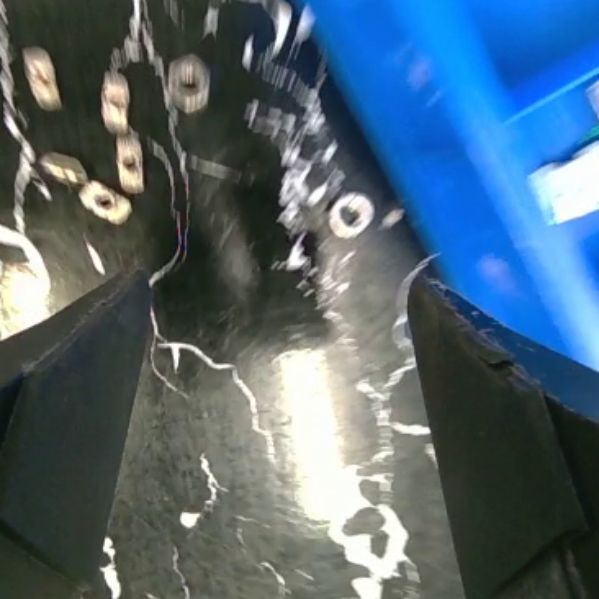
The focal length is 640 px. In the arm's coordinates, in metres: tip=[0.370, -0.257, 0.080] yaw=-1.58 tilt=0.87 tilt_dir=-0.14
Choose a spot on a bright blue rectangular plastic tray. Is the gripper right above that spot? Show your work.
Bright blue rectangular plastic tray: pixel (445, 63)
Where the gripper would land: (248, 267)
Error right in the picture: about 0.033 m
Error up in the picture: about 0.052 m
Picture right, in the arm's axes = (cos(yaw), sin(yaw)) = (cos(-1.58), sin(-1.58)) = (-0.009, -1.000)
Picture up, in the arm's axes = (-sin(yaw), cos(yaw)) = (1.000, -0.009)
Move = error right * picture right + error up * picture up = 0.033 * (-0.009, -1.000) + 0.052 * (1.000, -0.009) = (0.052, -0.033) m
Goal = tip + move = (0.370, -0.257) + (0.052, -0.033) = (0.422, -0.290) m
Distance to move = sqrt(0.052^2 + (-0.033)^2) = 0.062 m
Lined up (within 0.02 m)? 0.062 >= 0.02, so no
